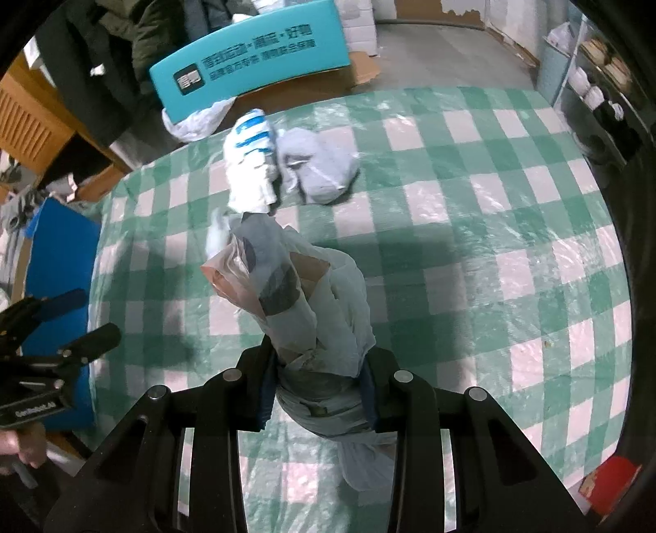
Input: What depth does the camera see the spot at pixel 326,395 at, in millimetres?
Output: 91
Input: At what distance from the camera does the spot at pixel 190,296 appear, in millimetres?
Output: 210
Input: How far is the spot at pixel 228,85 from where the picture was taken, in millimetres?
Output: 335
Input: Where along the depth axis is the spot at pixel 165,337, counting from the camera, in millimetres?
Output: 203
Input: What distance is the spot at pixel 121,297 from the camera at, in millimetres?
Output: 221
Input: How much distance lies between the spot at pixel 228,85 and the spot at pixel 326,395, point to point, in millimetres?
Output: 463
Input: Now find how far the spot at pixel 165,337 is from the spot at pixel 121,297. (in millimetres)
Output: 85
